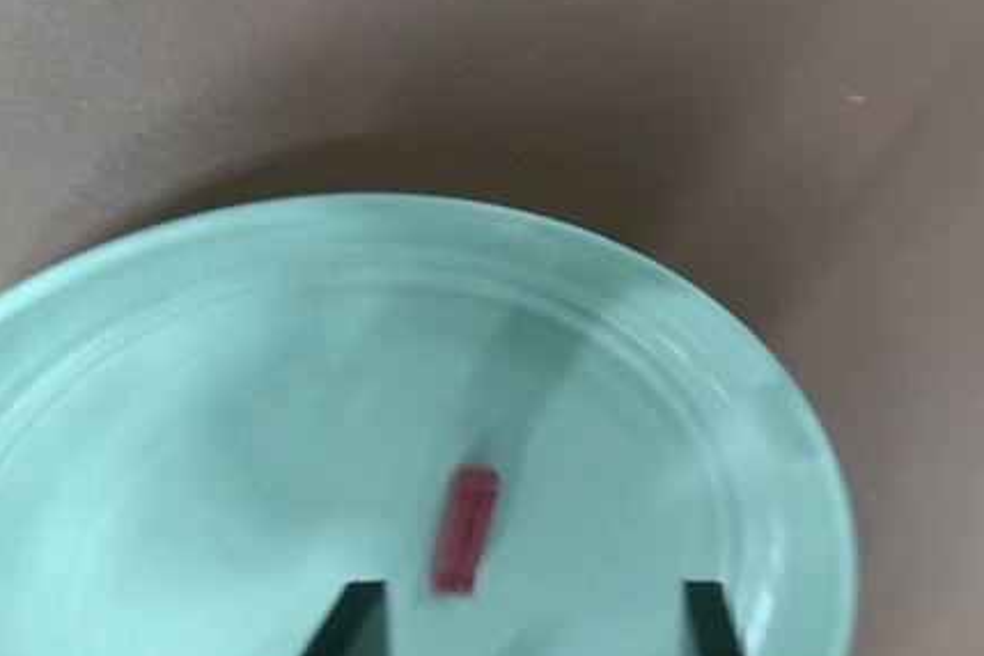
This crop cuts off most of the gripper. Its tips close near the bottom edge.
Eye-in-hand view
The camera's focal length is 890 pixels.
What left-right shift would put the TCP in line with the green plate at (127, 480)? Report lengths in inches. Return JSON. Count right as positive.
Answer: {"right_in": -2.9}
